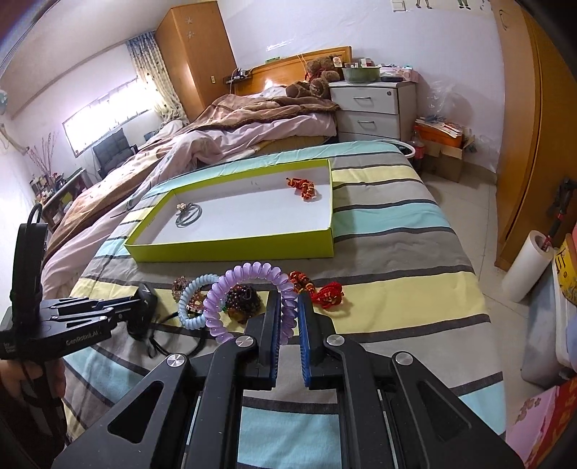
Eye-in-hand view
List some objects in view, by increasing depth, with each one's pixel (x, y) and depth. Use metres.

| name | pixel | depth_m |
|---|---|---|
| light blue spiral hair tie | [197, 322] | 0.164 |
| green shallow box | [253, 214] | 0.284 |
| cardboard box | [408, 74] | 0.864 |
| white drawer cabinet | [377, 109] | 0.921 |
| cardboard box | [445, 161] | 1.003 |
| brown teddy bear | [320, 71] | 1.108 |

